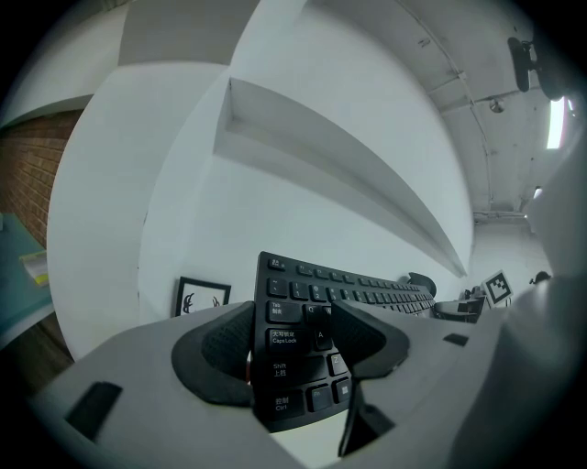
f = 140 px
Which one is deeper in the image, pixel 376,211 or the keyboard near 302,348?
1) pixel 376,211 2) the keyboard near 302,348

1)

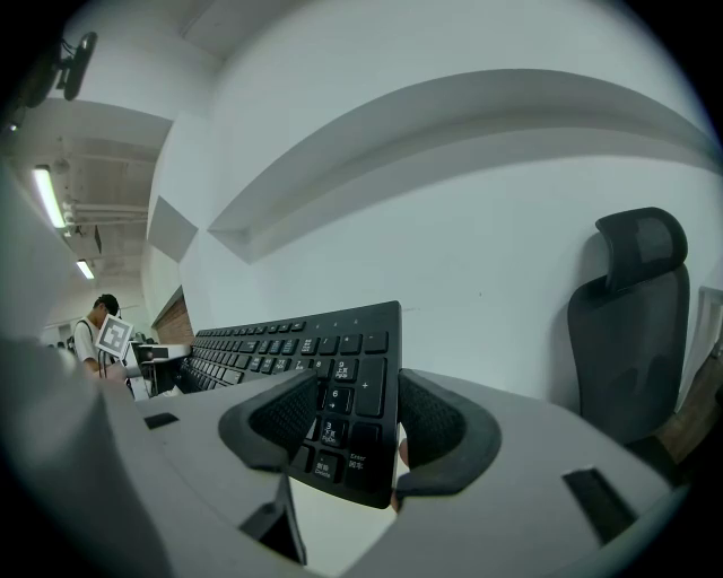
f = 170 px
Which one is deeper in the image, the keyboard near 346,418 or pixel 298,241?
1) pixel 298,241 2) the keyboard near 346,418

1)

